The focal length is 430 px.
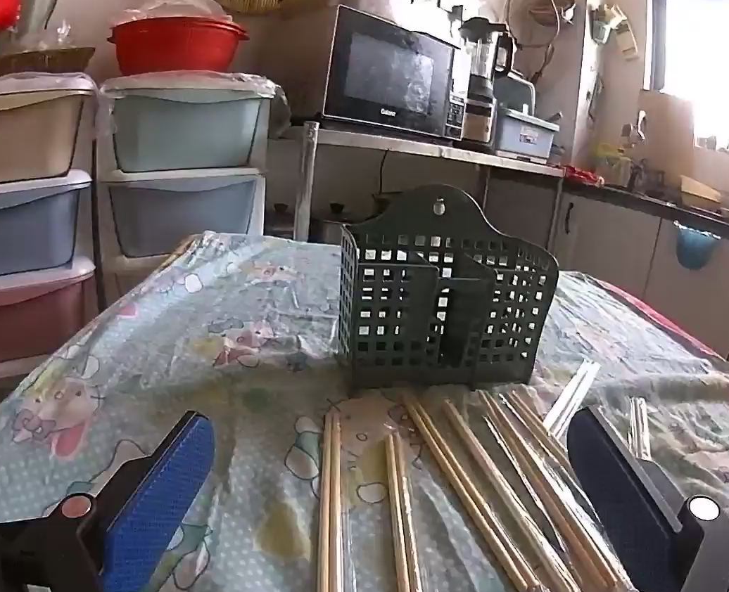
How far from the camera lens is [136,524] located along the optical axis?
68 mm

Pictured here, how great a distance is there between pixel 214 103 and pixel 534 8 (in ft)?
5.540

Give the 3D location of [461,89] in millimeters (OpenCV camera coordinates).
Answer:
(263, -573, 1086)

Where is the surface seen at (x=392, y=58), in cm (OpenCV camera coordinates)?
(6.1, -55.5, 90.3)

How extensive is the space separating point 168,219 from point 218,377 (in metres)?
0.513

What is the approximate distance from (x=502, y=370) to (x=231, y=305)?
30.2 centimetres

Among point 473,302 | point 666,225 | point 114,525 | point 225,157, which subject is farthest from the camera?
point 666,225

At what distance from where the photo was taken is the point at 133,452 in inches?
9.23

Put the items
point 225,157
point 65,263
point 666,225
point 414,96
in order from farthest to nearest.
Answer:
point 666,225
point 414,96
point 225,157
point 65,263

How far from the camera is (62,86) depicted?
1.715 feet

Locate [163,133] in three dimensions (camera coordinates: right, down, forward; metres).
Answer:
(-0.361, -0.290, 0.678)

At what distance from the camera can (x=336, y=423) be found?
29.6cm

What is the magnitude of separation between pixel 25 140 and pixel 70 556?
2.524 feet

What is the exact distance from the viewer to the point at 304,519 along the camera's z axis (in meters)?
0.208

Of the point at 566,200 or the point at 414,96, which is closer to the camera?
the point at 414,96

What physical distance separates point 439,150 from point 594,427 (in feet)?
3.449

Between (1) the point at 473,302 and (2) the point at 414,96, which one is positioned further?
(2) the point at 414,96

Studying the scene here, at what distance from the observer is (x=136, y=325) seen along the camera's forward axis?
393mm

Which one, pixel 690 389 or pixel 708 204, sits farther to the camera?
pixel 708 204

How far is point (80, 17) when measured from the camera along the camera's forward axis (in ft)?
2.289

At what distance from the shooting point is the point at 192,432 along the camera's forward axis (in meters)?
0.098

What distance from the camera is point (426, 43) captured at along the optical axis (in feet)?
3.116

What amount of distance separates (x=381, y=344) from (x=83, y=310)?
65.6 centimetres
